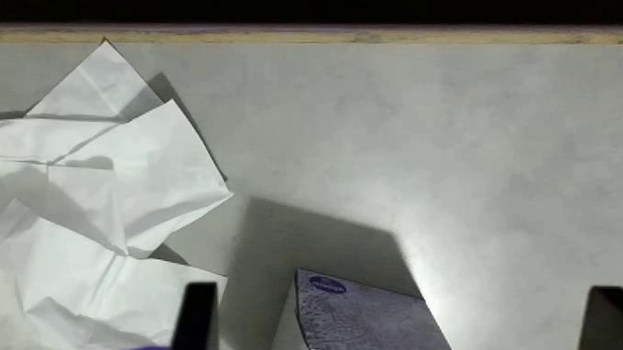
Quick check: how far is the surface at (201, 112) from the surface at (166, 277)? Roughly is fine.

around 5 inches

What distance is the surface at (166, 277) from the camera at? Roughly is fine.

around 20 inches

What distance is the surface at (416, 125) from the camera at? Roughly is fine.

around 21 inches

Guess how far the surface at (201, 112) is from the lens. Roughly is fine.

around 20 inches

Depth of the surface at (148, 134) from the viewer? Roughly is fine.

around 20 inches

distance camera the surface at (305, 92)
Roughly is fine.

around 20 inches

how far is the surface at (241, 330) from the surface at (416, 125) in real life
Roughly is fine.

around 9 inches

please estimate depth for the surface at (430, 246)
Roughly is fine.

around 22 inches

